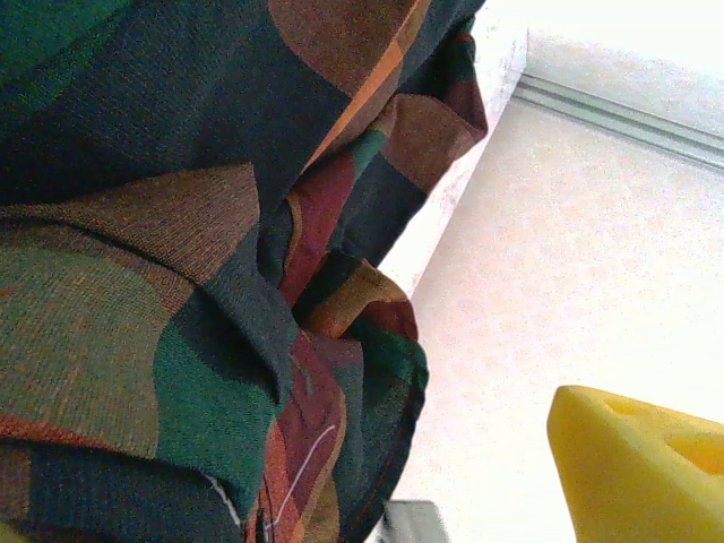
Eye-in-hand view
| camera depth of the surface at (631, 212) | 64.3 centimetres |
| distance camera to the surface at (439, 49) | 31.4 centimetres |
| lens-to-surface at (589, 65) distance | 55.7 centimetres |
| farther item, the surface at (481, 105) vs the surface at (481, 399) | the surface at (481, 399) |
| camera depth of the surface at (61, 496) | 6.0 centimetres |
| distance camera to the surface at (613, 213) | 65.1 centimetres |
